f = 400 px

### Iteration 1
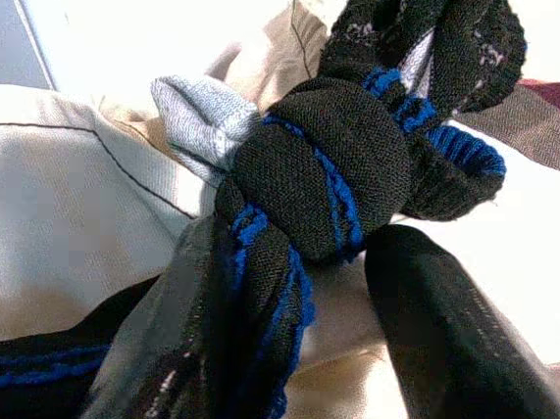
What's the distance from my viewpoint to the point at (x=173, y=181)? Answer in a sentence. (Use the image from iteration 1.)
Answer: The distance from the camera to the point at (x=173, y=181) is 11.6 cm.

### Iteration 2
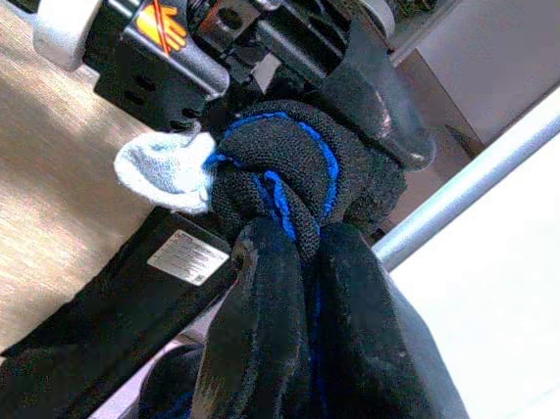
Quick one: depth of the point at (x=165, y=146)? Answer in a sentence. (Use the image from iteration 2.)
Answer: Measured from the camera, the point at (x=165, y=146) is 11.5 cm away.
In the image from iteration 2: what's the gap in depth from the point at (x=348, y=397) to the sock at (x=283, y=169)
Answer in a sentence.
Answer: Depth-wise, the sock at (x=283, y=169) exceeds the point at (x=348, y=397) by 3.6 cm.
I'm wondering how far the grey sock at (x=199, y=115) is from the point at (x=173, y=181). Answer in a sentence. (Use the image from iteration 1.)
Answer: The direct distance between the point at (x=173, y=181) and the grey sock at (x=199, y=115) works out to 2.1 cm.
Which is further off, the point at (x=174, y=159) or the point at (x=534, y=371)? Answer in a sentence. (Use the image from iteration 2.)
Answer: Measured from the camera, the farther of the point at (x=174, y=159) and the point at (x=534, y=371) is the point at (x=534, y=371).
